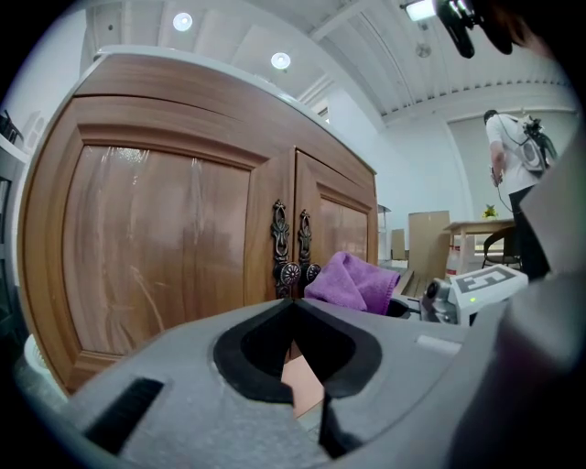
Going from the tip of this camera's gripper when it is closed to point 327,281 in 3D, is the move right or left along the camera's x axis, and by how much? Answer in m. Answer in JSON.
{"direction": "right", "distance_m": 0.024}

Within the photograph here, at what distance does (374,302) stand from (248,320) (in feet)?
0.379

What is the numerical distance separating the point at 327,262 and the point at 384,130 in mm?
3162

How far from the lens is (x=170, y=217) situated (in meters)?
0.089

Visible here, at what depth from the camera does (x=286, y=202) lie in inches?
5.89

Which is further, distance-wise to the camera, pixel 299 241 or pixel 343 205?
pixel 343 205

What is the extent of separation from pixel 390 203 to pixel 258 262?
8.210 ft

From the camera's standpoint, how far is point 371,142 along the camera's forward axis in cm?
221.7

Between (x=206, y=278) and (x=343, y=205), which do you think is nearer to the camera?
(x=206, y=278)

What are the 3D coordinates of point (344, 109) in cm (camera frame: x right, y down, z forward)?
(125.5, -303.4, 261.7)

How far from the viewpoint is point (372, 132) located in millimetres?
2181

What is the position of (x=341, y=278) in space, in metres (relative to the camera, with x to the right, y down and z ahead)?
(0.048, 0.045, 0.129)

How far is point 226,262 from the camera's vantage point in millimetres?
116

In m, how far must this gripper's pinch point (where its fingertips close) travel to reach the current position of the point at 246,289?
0.055

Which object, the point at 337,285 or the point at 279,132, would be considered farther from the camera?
the point at 279,132

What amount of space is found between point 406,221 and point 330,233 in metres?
2.280

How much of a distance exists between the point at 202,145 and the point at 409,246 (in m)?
2.409

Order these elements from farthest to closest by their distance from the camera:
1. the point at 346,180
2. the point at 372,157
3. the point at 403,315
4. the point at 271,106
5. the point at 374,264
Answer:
the point at 372,157, the point at 374,264, the point at 346,180, the point at 271,106, the point at 403,315

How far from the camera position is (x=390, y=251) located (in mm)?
1897

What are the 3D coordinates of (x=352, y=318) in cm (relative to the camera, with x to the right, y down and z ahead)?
(3.4, 4.9, 6.9)

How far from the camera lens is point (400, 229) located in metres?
1.823

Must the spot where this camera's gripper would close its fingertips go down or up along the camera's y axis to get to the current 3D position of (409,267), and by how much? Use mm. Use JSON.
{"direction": "down", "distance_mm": 461}

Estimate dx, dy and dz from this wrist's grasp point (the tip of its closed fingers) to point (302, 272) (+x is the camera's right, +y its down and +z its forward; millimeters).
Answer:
(2, -9, 42)

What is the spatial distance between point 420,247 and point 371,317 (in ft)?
7.632

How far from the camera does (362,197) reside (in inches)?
10.89

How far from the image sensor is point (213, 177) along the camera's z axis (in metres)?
0.110

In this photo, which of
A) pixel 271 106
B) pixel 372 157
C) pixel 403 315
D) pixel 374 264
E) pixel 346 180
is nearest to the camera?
pixel 403 315
